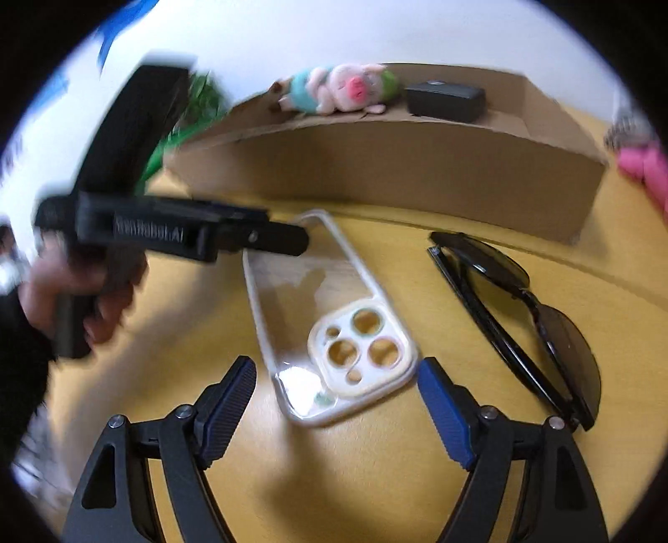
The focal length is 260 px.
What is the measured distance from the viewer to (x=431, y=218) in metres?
0.172

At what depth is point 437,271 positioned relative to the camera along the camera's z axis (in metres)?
0.149

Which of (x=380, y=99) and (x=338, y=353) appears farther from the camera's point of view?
(x=380, y=99)

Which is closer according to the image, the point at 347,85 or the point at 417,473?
the point at 417,473

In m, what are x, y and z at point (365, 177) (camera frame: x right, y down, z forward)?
(0.022, -0.080, 0.169)

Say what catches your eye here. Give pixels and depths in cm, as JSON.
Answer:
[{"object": "sunglasses", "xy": [522, 322], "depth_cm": 11.5}, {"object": "box", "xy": [397, 180], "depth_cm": 16.1}, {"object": "worktop", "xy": [376, 480], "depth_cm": 9.1}, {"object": "phone case", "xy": [330, 318], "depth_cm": 13.9}]

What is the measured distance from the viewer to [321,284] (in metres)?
0.165

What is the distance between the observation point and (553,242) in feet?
0.442

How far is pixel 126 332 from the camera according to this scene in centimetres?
19.0

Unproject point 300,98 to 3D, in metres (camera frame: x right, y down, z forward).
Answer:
(-0.060, -0.329, 0.351)

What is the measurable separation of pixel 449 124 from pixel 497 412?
5.30 inches

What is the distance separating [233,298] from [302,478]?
0.422 ft

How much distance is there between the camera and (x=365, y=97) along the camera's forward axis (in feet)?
1.024

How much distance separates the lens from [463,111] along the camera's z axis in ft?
0.810

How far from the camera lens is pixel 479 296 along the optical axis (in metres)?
0.132

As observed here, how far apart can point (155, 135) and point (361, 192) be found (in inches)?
6.04

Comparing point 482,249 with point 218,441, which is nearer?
point 218,441

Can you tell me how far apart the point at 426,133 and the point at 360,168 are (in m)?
0.057
